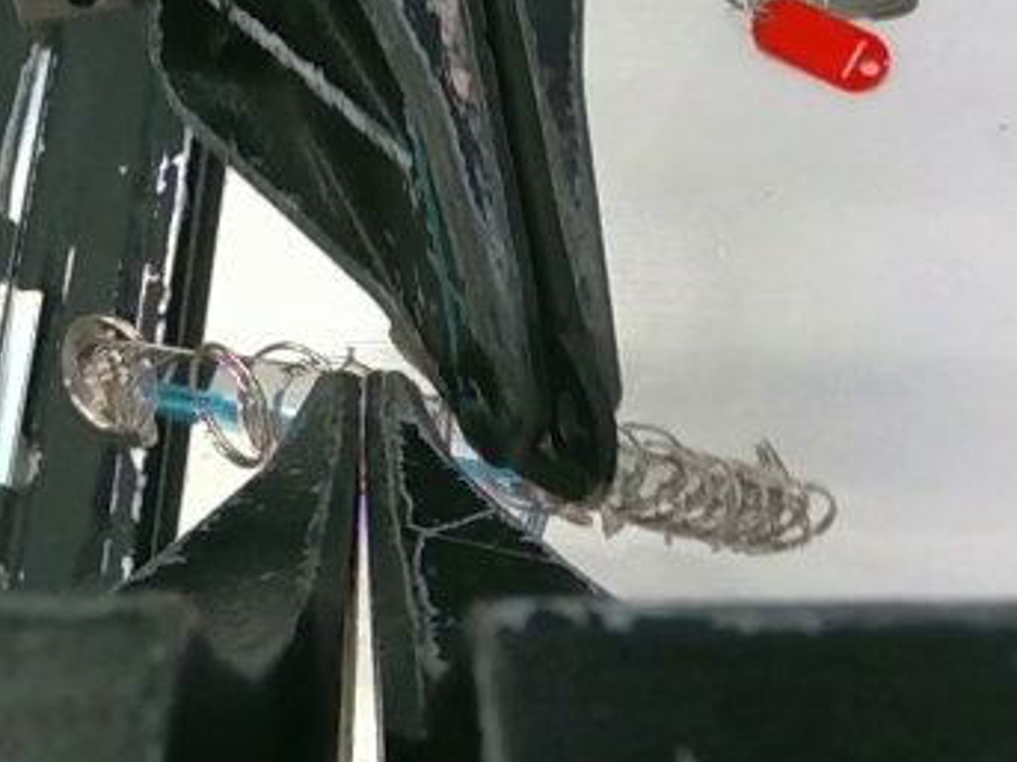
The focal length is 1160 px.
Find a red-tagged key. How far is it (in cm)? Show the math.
Pixel: (799, 34)
Edges: (754, 12), (886, 73)
Size in pixels = sqrt((886 - 754)^2 + (73 - 12)^2) = 145 px
True size: about 4.9 cm
Depth = focal length * true size / size in pixels = 1160 * 4.9 / 145 = 39.2 cm
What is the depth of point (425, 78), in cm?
12.3
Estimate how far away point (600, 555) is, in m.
0.365
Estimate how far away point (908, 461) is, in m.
0.359
